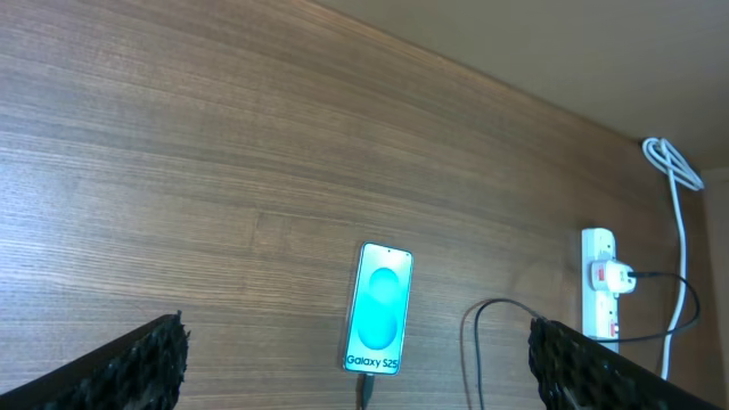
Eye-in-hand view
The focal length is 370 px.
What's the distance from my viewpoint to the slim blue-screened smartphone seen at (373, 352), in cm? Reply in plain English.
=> From the viewpoint of this photo, the slim blue-screened smartphone seen at (373, 352) is 42.2 cm away.
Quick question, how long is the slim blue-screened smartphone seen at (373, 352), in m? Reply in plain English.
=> Measured end to end, the slim blue-screened smartphone seen at (373, 352) is approximately 0.144 m.
